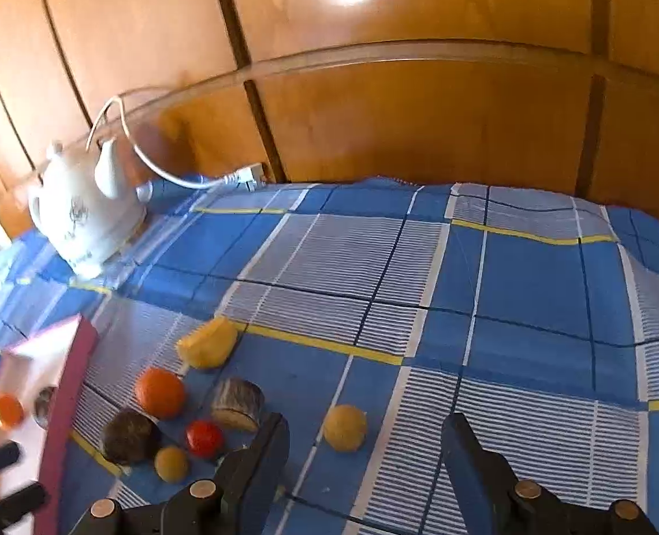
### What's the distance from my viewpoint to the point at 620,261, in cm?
22.6 cm

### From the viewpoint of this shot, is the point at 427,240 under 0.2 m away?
nope

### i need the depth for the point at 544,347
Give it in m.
0.208 m

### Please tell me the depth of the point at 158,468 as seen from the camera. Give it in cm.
18.9 cm

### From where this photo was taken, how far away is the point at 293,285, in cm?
31.0 cm

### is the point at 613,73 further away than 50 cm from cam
nope

